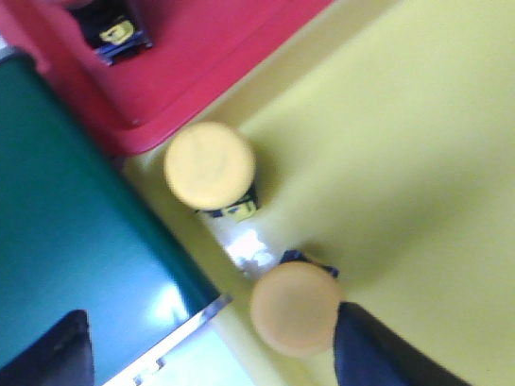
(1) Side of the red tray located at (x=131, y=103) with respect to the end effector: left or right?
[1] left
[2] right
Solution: [1] left
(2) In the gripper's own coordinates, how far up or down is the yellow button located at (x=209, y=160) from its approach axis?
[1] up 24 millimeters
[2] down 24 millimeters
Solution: [1] up 24 millimeters
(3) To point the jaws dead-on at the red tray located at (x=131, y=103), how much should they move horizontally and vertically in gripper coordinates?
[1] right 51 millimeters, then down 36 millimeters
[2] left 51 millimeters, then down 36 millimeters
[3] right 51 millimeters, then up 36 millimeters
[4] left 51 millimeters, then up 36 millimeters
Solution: [4] left 51 millimeters, then up 36 millimeters
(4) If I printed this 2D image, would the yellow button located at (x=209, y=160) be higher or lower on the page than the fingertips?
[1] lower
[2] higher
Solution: [2] higher
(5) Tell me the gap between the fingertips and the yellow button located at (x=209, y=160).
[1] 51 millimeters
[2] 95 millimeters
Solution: [2] 95 millimeters
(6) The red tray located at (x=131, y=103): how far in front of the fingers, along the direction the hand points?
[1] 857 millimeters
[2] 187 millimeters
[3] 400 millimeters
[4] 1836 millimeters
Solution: [2] 187 millimeters
